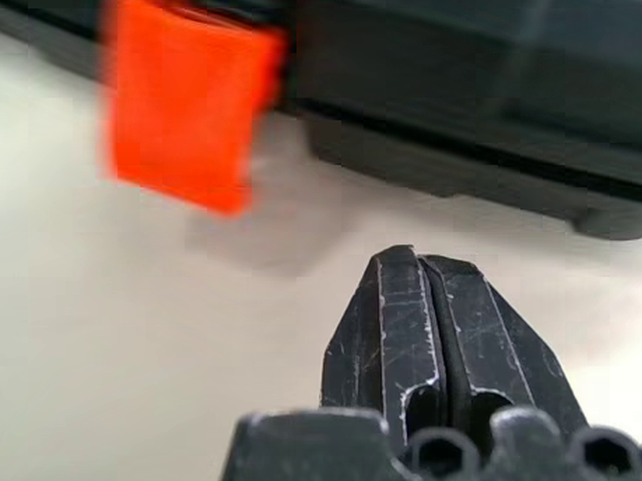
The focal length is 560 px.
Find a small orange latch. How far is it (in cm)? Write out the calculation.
Location: (192, 73)
Edges: (154, 190), (203, 12)
Apparent size = √((203 - 154)² + (190 - 12)²) = 185 px
Physical size ≈ 3.6 cm
Distance = focal length × physical size / apparent size = 560 × 3.6 / 185 = 10.9 cm
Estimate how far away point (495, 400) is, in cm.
6.1
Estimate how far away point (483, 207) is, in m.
0.149
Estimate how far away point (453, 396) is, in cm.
6.4
